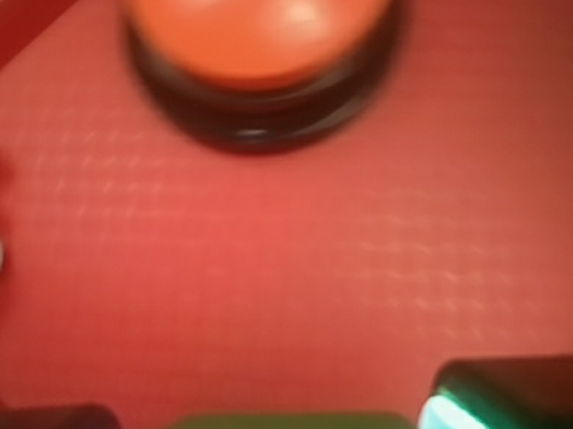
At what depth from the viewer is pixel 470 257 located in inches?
5.76

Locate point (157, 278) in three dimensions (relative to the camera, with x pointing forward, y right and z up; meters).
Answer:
(0.147, -0.040, -0.019)

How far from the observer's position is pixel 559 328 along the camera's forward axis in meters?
0.142

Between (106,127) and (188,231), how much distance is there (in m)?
0.044

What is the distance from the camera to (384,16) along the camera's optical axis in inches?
5.17

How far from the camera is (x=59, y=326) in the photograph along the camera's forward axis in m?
0.145

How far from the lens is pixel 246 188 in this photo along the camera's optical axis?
0.499ft

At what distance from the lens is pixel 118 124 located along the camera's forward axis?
157 millimetres

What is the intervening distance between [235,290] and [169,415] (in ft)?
0.139

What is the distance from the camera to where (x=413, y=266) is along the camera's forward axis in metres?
0.146

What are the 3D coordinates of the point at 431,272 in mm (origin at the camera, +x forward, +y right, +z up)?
(146, 44, -17)

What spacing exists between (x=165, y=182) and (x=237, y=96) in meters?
0.040

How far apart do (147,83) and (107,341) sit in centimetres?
7.9

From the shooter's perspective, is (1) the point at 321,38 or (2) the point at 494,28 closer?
(1) the point at 321,38

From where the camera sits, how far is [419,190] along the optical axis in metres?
0.151

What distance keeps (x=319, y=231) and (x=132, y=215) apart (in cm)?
5.8

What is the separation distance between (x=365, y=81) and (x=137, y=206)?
0.078 metres

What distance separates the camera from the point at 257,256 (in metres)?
0.148

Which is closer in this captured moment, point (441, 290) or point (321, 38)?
point (321, 38)

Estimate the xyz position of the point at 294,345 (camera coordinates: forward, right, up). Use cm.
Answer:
(14.2, 0.2, -3.9)
